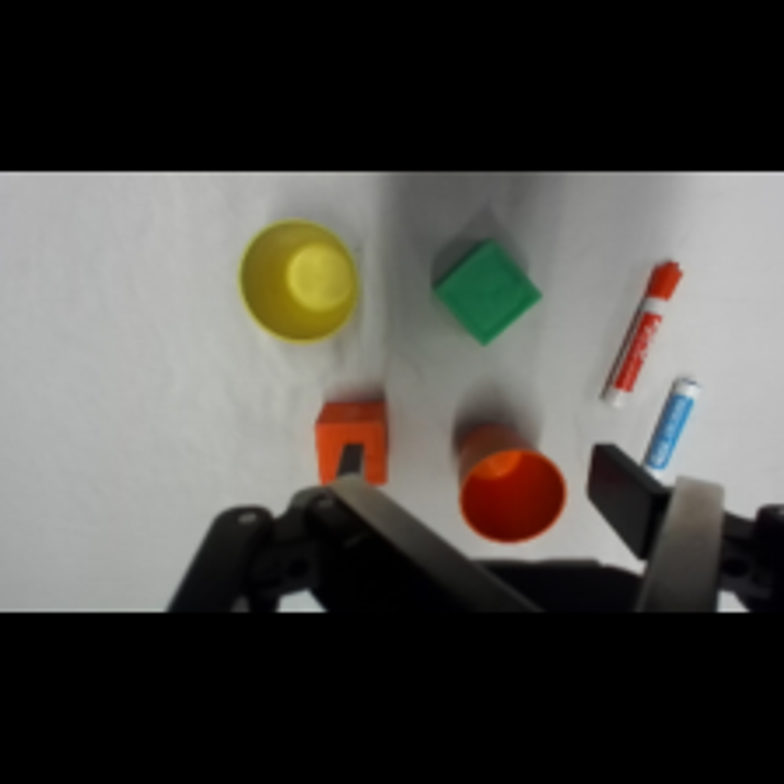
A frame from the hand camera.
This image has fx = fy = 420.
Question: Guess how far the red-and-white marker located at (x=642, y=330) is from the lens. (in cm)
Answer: 35.0 centimeters.

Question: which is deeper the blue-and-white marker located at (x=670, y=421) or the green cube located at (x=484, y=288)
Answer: The blue-and-white marker.

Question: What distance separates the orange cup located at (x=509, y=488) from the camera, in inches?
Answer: 15.2 inches.

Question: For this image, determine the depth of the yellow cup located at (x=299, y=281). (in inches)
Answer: 13.9 inches.

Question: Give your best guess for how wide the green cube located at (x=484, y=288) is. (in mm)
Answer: 54 millimeters.

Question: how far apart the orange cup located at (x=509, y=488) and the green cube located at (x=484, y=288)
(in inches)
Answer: 7.3 inches.

